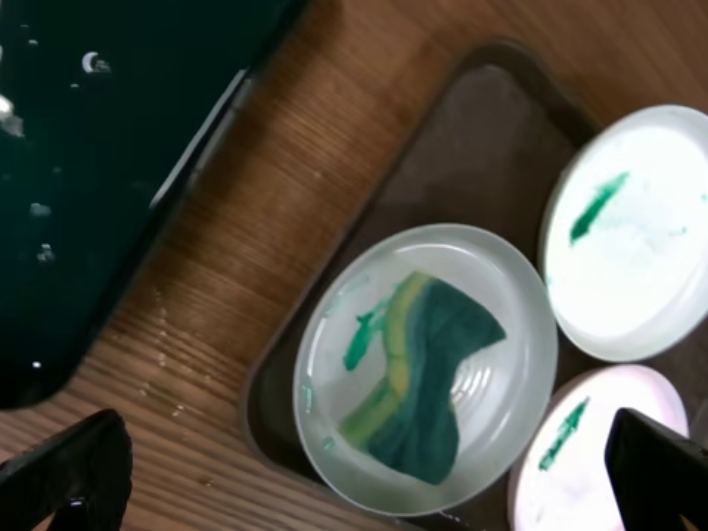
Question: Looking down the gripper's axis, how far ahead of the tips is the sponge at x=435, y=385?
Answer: 171 mm

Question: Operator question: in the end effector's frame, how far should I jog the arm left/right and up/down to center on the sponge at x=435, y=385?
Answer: right by 43 mm, down by 131 mm

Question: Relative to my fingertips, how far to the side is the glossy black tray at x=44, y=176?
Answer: left by 150 mm

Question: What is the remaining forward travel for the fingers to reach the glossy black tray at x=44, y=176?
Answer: 145 mm

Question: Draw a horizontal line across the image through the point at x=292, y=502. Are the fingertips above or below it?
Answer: above

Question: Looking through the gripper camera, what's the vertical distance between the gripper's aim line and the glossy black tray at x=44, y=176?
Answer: up by 13 mm

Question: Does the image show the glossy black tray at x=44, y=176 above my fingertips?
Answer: yes

